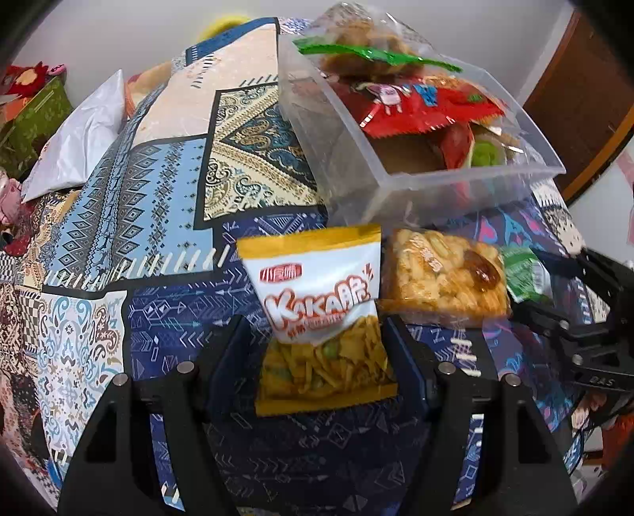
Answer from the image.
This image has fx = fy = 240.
The image puts point (442, 190) at a depth of 98mm.
The distance from point (210, 128) to point (432, 324) is 237mm.
Point (149, 96) sits 231mm from the camera.
Seen from the camera, point (210, 128) lies at a depth of 190mm.
The depth of point (319, 393) is 94mm.
